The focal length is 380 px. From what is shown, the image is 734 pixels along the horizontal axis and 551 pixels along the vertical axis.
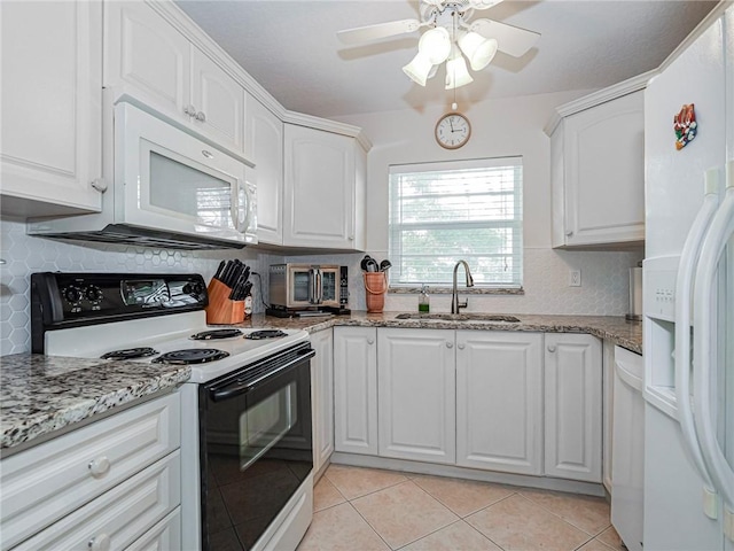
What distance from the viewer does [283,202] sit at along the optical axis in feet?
7.71

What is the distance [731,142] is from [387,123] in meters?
2.30

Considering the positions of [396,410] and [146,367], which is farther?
[396,410]

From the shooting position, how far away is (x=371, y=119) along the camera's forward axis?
2908 millimetres

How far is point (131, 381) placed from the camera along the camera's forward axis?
0.89 metres

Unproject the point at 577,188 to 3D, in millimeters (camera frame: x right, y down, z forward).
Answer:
(1199, -493, 2148)

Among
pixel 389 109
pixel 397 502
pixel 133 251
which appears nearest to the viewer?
pixel 133 251

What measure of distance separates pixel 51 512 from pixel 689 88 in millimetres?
1721

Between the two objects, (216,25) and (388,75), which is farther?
(388,75)

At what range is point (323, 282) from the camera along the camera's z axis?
2510 mm

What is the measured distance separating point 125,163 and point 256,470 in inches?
42.3

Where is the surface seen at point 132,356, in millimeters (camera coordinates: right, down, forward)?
(-773, 266, 1242)

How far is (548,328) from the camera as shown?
196 cm

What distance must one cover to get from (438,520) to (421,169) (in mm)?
2211

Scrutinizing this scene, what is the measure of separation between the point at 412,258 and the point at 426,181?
0.59 meters

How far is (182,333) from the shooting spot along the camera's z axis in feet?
5.73

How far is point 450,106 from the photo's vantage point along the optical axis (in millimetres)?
2727

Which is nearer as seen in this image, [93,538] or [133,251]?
[93,538]

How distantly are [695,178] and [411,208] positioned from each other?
1988mm

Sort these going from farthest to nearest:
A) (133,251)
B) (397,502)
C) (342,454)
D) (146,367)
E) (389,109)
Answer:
(389,109)
(342,454)
(397,502)
(133,251)
(146,367)

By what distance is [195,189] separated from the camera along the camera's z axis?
1474 mm

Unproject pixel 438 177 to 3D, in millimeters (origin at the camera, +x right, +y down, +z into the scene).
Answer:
(534, -730, 2809)

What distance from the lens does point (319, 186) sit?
97.7 inches
